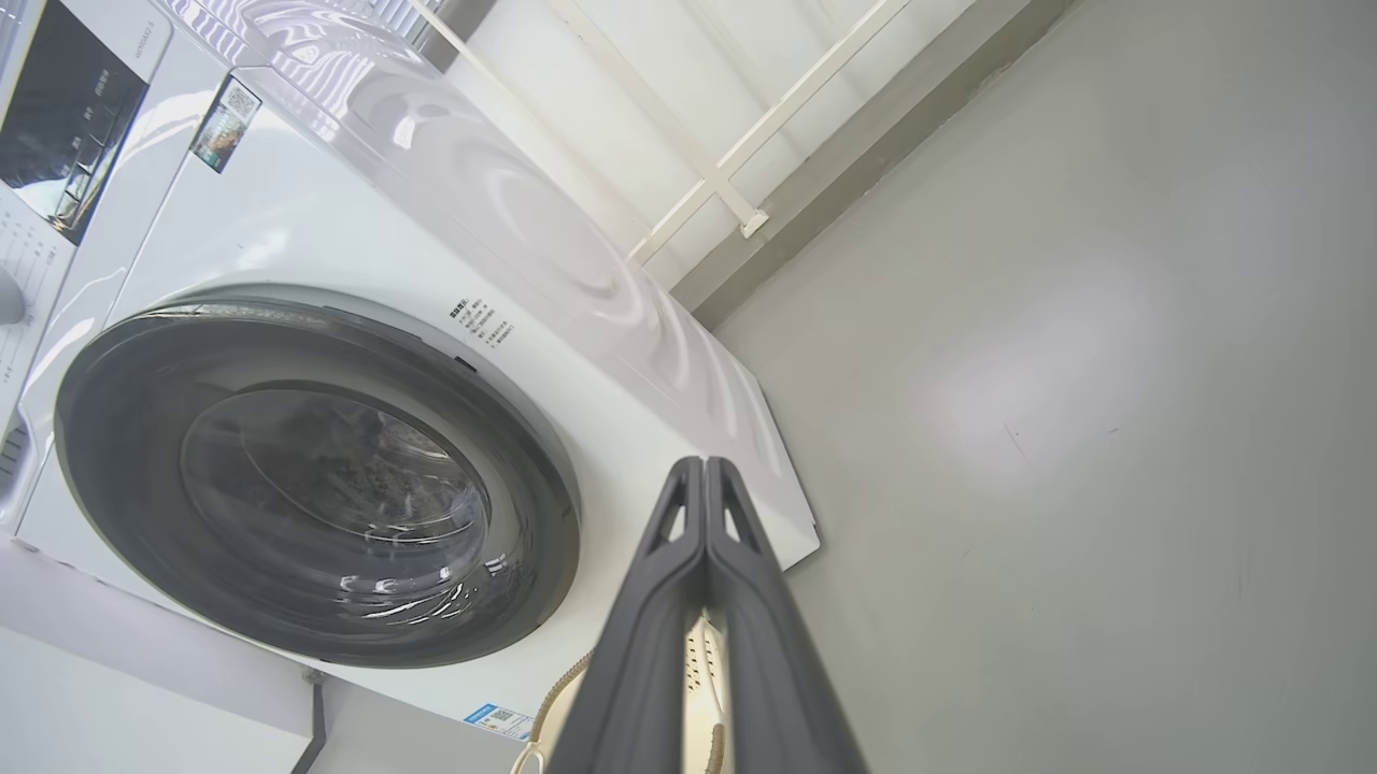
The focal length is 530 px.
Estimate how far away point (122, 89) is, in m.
0.33
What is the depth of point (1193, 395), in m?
0.43
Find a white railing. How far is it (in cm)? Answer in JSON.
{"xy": [781, 105], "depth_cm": 105.0}
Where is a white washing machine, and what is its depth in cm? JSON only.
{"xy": [370, 393], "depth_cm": 41.9}
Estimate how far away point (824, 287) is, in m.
1.01
